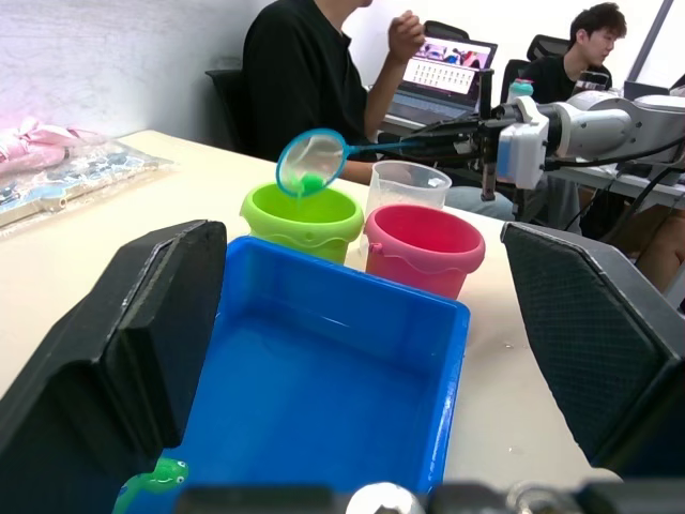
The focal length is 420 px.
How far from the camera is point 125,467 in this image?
0.065 meters

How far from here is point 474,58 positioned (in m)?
1.665

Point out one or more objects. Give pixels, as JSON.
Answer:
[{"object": "clear cup", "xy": [407, 187]}, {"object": "laptop", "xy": [444, 71]}]

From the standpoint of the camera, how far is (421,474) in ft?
0.625

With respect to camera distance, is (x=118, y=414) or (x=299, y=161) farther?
(x=299, y=161)

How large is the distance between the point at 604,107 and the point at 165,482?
442mm

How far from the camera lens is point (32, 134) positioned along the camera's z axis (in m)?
0.558

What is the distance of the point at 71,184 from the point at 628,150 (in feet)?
2.020

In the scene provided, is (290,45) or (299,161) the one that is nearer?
(299,161)

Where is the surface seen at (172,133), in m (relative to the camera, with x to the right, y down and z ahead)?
(-0.358, -0.253, 0.884)

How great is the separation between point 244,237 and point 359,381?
14.5 cm

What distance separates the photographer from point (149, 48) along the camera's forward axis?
783mm

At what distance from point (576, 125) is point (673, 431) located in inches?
14.85

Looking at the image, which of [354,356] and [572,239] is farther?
[354,356]

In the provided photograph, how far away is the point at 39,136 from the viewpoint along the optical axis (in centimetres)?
56.2

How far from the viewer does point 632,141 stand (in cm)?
37.9

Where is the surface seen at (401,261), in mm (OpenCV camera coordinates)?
(50, 7, 359)

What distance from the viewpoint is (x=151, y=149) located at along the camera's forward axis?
739mm
